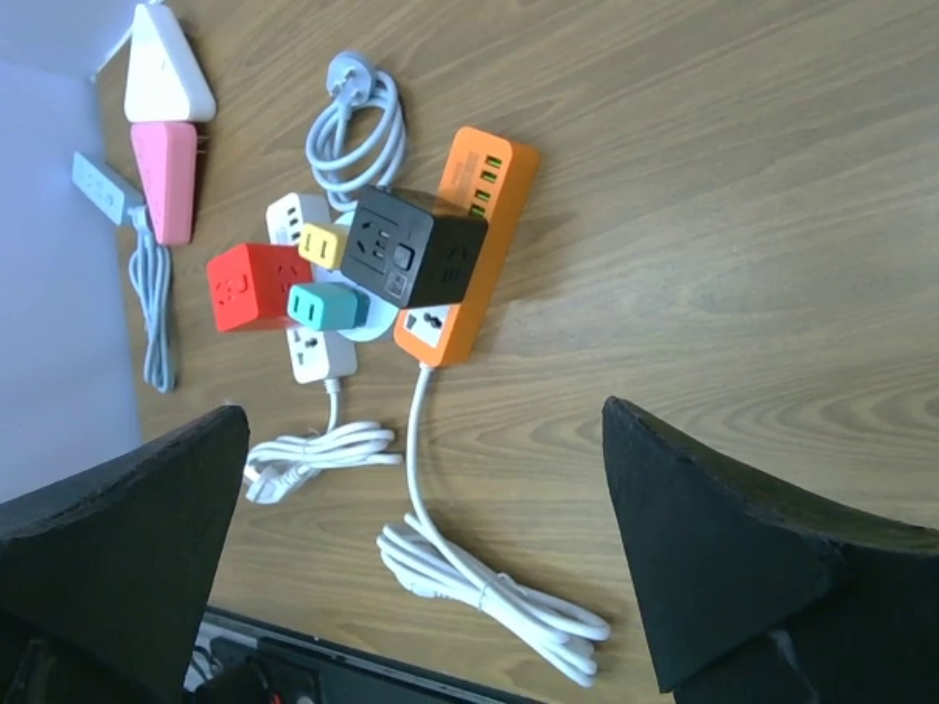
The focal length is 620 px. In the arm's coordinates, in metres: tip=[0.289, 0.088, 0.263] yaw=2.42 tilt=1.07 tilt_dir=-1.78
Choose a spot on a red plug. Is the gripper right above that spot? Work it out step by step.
Red plug: pixel (249, 277)
Going straight down, the gripper lands at: (735, 367)
Gap right in the image ~ -0.313 m
Gap up in the image ~ 0.064 m
Image right, in the arm's axes = (cos(yaw), sin(yaw)) = (cos(2.42), sin(2.42)) = (-0.751, 0.661)
Image up, in the arm's axes = (-sin(yaw), cos(yaw)) = (-0.661, -0.751)
Move = gap right * image right + gap up * image up = -0.313 * (-0.751, 0.661) + 0.064 * (-0.661, -0.751) = (0.193, -0.255) m
New position = tip + move = (0.289, 0.088) + (0.193, -0.255) = (0.482, -0.167) m
Length of the move = sqrt(0.193**2 + (-0.255)**2) = 0.320 m
Lined up (within 0.02 m)? 0.320 >= 0.02, so no
